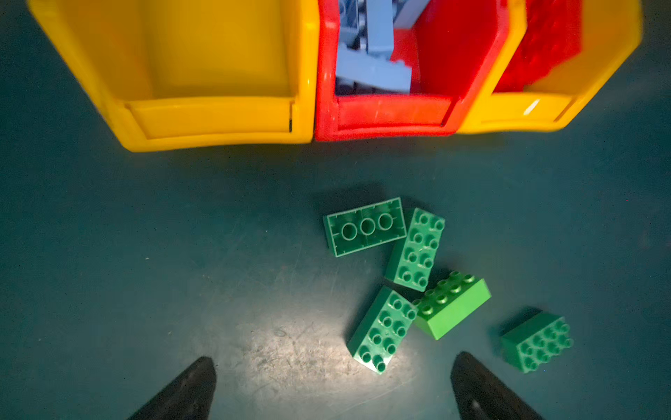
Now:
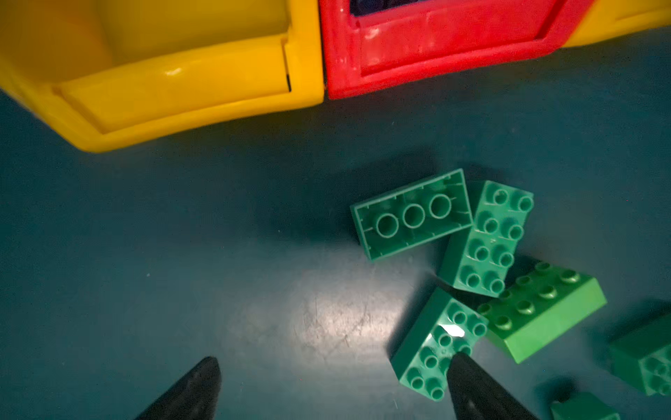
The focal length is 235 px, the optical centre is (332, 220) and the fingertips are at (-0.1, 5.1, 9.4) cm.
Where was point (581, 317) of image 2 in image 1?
[477, 306]
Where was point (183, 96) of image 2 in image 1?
[215, 123]
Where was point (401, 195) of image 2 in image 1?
[359, 210]
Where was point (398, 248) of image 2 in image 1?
[356, 248]
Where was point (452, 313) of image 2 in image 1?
[392, 301]
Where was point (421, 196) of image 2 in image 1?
[372, 214]
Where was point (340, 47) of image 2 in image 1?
[326, 111]
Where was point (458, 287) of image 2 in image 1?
[397, 282]
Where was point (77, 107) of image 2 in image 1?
[137, 118]
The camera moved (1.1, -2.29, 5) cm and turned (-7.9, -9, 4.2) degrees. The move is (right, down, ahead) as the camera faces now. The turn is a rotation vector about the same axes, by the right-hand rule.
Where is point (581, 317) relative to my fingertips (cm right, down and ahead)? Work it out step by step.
Match in image 1: (477, 306)
Lens distortion: small
Corrected for the turn = (477, 306) rotated by (7.9, 9, -4.2) degrees = (532, 266)
Shift in y = 266 - 317 = -51 px
Pixels from centre = 266 - 220 = 46 px
Depth = (focal length * move down - pixels from centre * move ahead) / shift = (235 * (-2.29) - 46 * 5) / (-51) = (-538.15 - 230) / (-51) = -768.15 / (-51) = 15.1 cm
Right of the camera ≈ 16.1 cm
Down from the camera ≈ 5.8 cm
Offset = (right, down, depth) - fingertips = (16.1, 5.8, 15.1) - (-0.1, 5.1, 9.4) = (16.2, 0.7, 5.7) cm
Is that point where the fingertips would close? no
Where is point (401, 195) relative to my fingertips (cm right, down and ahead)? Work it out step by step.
Match in image 1: (359, 210)
Lens distortion: small
Corrected for the turn = (359, 210) rotated by (7.9, 9, -4.2) degrees = (396, 173)
Shift in y = 173 - 195 = -22 px
Pixels from centre = 173 - 220 = -47 px
Depth = (focal length * move down - pixels from centre * move ahead) / shift = (235 * (-2.29) - (-47) * 5) / (-22) = (-538.15 - (-235)) / (-22) = -303.15 / (-22) = 13.8 cm
Right of the camera = (x - centre x) * depth / focal length = (401 - 332) * 13.8 / 235 = 4.1 cm
Down from the camera = (y - centre y) * depth / focal length = (195 - 220) * 13.8 / 235 = -1.5 cm
Offset = (right, down, depth) - fingertips = (4.1, -1.5, 13.8) - (-0.1, 5.1, 9.4) = (4.2, -6.6, 4.4) cm
Is that point where the fingertips would close? no
